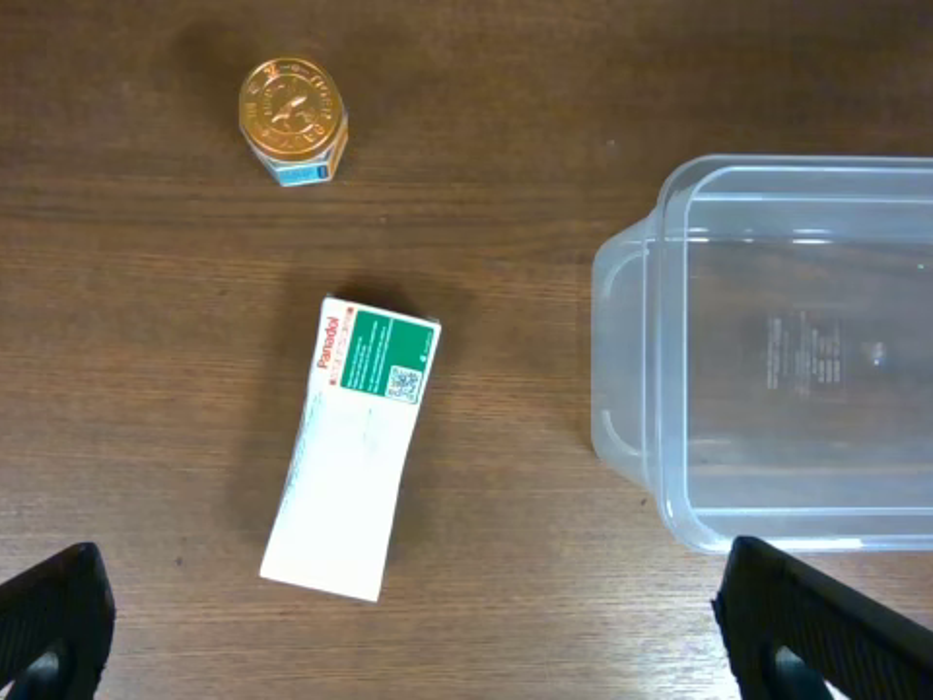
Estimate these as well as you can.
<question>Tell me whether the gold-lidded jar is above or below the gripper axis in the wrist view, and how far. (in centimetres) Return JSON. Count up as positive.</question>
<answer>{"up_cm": 4.8}</answer>
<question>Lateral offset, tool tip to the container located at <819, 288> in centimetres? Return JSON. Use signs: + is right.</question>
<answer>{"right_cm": 19.9}</answer>
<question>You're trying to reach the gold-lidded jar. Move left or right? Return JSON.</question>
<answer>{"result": "left"}</answer>
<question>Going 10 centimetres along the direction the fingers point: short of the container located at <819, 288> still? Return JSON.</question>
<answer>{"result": true}</answer>
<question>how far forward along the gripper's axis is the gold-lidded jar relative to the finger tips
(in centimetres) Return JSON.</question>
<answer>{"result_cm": 18.7}</answer>
